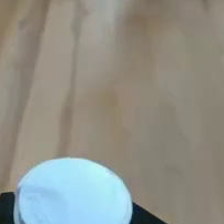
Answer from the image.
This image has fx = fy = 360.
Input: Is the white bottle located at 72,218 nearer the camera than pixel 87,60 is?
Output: Yes.
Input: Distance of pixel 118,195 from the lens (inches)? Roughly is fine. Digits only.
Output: 3
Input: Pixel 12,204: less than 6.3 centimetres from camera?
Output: No.
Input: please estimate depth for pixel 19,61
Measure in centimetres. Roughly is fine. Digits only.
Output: 42
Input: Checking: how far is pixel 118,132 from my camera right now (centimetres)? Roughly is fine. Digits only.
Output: 37
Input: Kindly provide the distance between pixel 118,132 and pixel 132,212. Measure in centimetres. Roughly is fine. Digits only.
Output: 28
